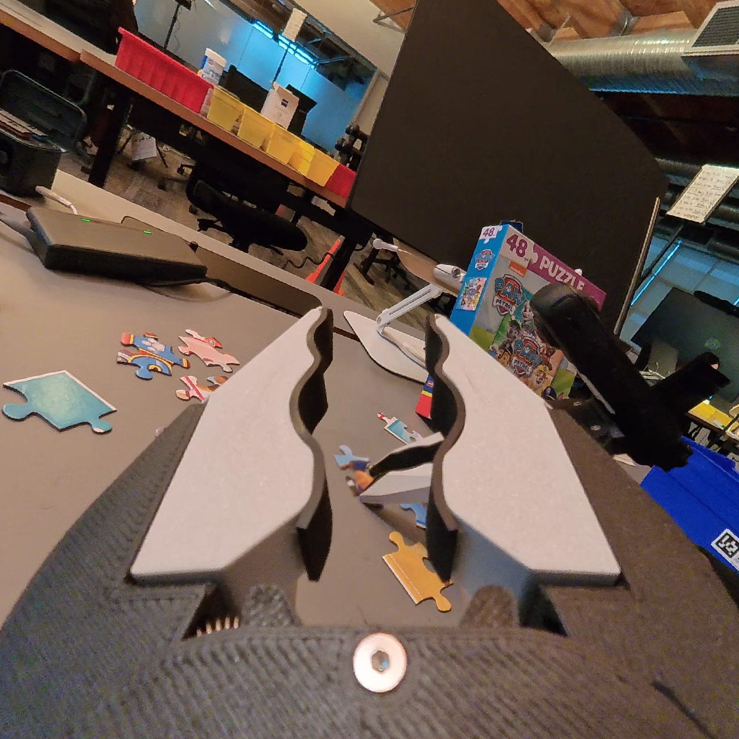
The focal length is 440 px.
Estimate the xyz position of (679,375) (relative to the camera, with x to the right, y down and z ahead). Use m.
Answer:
(1.607, 0.027, 2.208)

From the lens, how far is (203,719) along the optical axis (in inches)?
1.85

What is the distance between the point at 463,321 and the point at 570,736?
420mm

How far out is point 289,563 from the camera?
7.0cm

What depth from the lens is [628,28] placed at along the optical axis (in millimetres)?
4115

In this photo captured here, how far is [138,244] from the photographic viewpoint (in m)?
0.393

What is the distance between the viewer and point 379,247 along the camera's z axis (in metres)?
0.456

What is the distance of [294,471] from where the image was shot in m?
0.080

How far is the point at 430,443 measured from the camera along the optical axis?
1.013 feet

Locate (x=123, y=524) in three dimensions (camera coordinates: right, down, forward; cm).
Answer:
(-3.8, 2.4, 7.2)

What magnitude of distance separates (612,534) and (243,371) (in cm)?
8.1

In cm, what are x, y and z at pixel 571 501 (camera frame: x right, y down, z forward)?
(3.4, 2.2, 7.3)

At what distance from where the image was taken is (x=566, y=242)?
559 millimetres

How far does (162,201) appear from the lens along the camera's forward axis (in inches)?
125.16
